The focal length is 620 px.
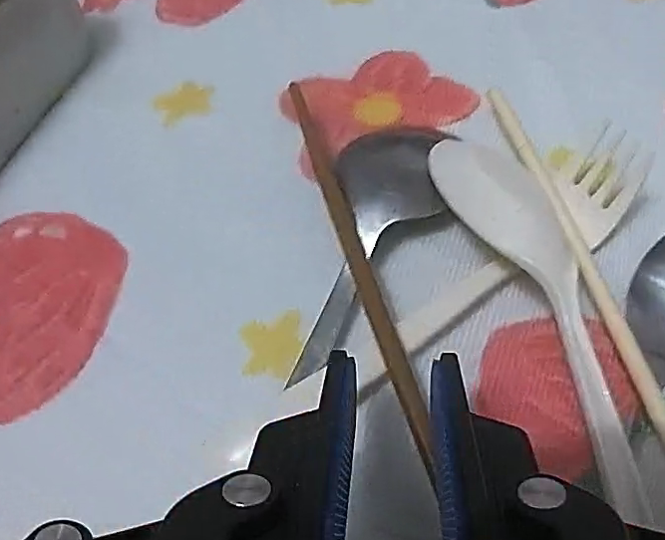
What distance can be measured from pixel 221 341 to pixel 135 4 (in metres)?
0.198

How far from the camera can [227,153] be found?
0.206 meters

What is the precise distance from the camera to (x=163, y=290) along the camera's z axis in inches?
7.04

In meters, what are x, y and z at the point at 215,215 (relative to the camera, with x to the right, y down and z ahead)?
(-0.037, -0.017, 0.192)

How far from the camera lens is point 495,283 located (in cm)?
16.3

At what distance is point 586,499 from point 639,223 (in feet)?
0.390

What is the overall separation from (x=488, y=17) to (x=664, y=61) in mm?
75

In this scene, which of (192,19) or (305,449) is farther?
(192,19)

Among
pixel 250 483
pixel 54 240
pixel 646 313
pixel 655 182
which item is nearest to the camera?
pixel 250 483

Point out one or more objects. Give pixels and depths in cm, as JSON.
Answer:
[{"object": "pale chopstick", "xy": [596, 288], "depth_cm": 15.1}, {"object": "white plastic spoon", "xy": [497, 198], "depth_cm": 15.9}, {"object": "brown chopstick", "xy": [357, 248], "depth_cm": 17.0}, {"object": "white fork", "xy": [606, 178], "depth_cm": 17.3}]

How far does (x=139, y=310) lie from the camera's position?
0.176m

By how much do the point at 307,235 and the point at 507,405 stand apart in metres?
0.076

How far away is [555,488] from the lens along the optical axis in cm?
7.7

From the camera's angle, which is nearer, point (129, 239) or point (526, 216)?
point (526, 216)

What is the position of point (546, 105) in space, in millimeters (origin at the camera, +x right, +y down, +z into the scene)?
(74, -57, 199)

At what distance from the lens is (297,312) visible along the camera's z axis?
16.9cm

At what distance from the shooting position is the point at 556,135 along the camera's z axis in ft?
0.627

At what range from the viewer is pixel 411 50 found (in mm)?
224
